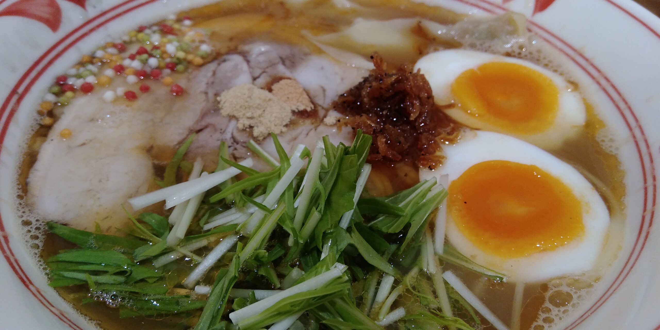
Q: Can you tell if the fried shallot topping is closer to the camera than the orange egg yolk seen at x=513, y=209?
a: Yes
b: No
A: b
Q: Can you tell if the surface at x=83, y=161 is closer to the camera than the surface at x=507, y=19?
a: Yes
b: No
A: a
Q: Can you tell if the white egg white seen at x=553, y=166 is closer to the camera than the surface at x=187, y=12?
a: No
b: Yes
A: b
